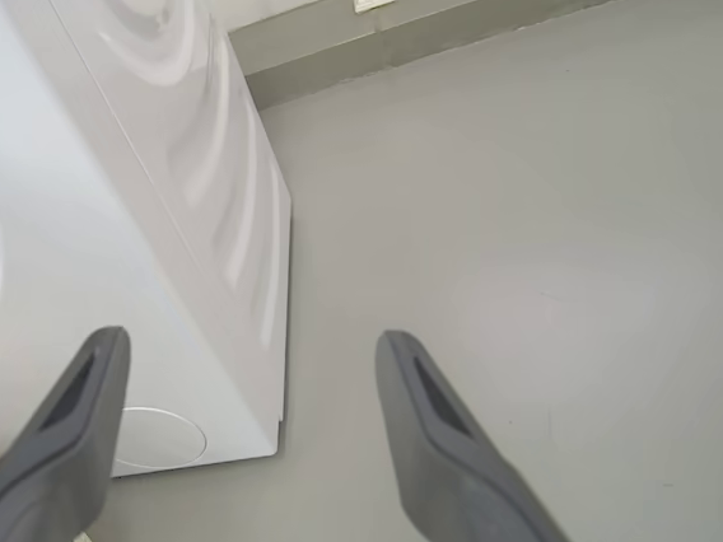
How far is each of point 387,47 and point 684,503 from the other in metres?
0.768

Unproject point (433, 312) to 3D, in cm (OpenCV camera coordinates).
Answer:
(7.1, 4.1, 66.9)

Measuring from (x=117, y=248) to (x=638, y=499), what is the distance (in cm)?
41.6

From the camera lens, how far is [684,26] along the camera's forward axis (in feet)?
2.946

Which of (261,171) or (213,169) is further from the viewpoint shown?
(261,171)

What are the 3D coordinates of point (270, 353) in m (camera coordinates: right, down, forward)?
(-0.087, 0.078, 0.599)

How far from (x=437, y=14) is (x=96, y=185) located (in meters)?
0.789

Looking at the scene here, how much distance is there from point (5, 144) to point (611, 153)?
657 millimetres

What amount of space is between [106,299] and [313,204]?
0.459 metres

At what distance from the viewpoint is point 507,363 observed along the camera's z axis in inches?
24.02

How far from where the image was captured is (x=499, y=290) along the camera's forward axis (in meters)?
0.669

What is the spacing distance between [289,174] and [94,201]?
55.9 centimetres

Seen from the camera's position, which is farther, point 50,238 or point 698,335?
point 698,335

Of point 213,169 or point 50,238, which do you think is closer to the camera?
point 50,238

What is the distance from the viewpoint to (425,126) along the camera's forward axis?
0.902m

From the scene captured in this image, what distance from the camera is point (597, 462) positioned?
530mm

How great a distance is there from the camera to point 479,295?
26.43 inches

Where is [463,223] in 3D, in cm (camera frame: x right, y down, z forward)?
(11.4, -5.6, 74.8)

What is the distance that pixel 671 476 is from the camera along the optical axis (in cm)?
51.1

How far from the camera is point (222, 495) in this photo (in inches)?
22.70

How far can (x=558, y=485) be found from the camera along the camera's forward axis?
0.522 m

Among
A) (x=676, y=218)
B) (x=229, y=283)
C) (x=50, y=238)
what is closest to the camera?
(x=50, y=238)

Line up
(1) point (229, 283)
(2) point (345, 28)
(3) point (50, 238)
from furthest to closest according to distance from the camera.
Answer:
(2) point (345, 28)
(1) point (229, 283)
(3) point (50, 238)
